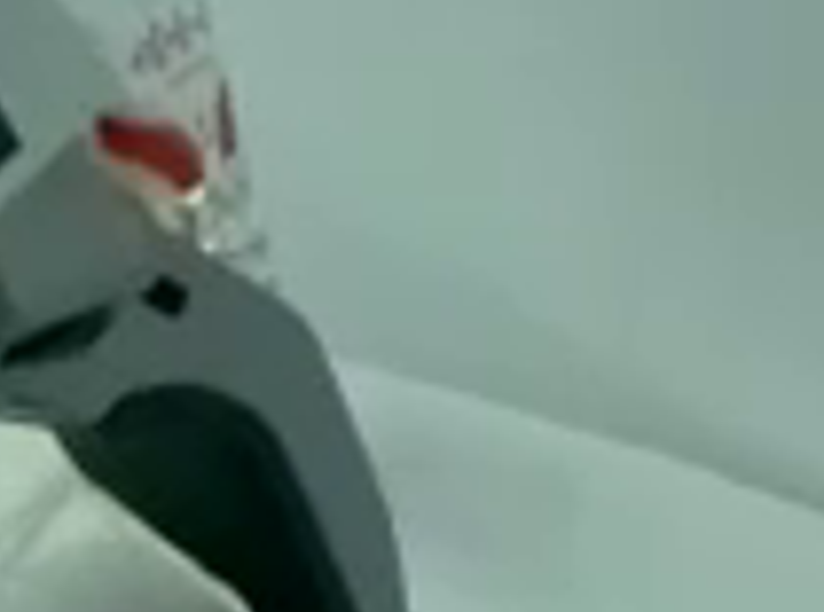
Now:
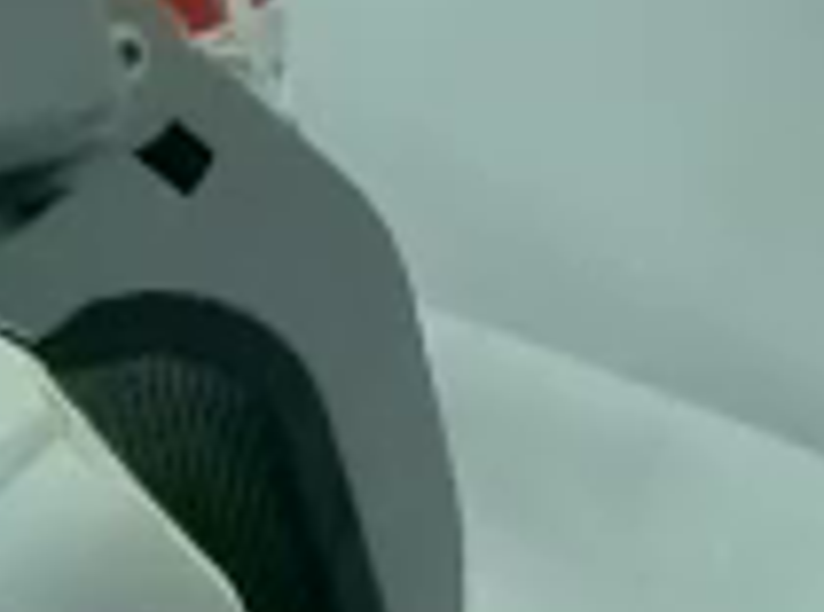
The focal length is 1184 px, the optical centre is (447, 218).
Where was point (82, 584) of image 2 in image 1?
[119, 610]
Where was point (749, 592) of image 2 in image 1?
[646, 583]
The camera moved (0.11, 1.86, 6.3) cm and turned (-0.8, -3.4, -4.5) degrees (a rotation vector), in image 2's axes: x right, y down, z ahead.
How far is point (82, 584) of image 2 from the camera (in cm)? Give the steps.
Same point in image 1: (119, 610)
Lens distortion: too large to triangulate
Depth ≈ 19.1 cm
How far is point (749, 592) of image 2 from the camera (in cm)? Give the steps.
Same point in image 1: (646, 583)
Lens distortion: too large to triangulate
Depth ≈ 21.8 cm
